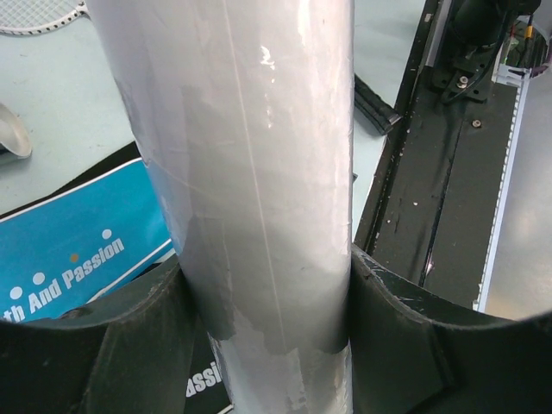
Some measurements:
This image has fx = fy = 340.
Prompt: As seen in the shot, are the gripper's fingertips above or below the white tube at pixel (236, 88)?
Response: below

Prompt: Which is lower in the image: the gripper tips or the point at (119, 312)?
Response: the point at (119, 312)

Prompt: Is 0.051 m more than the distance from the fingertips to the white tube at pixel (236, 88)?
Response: no

